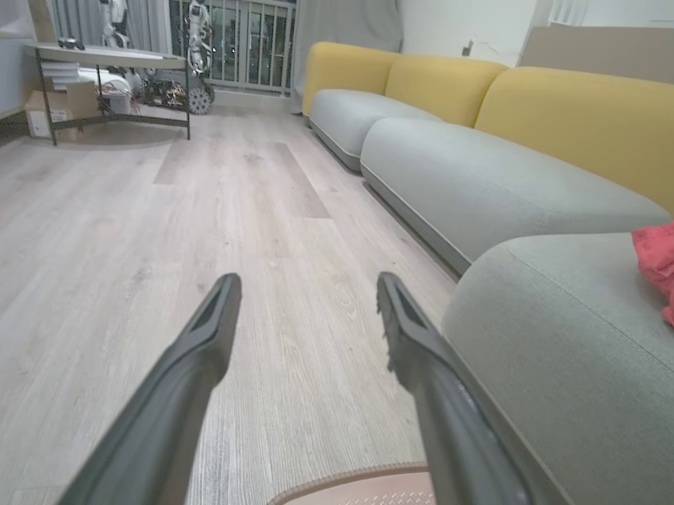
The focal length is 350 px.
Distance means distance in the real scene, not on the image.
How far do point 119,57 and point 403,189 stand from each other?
157.6cm

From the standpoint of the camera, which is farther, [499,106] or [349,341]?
[499,106]

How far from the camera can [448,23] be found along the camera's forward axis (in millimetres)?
2618

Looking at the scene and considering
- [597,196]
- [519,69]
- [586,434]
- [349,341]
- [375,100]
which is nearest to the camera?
[586,434]

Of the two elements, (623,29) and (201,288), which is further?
(623,29)

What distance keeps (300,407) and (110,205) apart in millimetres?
1080

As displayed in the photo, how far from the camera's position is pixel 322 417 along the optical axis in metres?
0.651

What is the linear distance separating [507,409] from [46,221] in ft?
4.572

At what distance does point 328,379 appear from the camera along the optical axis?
28.69 inches

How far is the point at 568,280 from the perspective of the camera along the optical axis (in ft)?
1.723

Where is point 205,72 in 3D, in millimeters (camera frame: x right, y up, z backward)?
(-1139, 1562, -2844)

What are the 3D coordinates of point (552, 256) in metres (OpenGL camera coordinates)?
(0.358, -0.006, -0.584)

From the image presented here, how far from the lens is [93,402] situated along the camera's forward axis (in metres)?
0.595

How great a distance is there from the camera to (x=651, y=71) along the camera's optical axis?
54.64 inches

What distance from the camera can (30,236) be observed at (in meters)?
0.995

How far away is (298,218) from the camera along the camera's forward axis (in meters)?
1.375

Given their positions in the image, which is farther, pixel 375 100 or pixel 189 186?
pixel 375 100

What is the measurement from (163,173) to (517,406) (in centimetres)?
164.0

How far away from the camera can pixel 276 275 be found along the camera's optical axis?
1.021 metres

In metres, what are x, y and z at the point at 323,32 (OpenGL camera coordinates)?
(-0.132, 2.120, -3.206)

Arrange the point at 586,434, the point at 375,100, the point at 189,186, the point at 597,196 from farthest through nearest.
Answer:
the point at 375,100 > the point at 189,186 > the point at 597,196 > the point at 586,434

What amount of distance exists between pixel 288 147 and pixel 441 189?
1.384m

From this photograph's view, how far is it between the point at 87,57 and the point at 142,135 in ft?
1.797
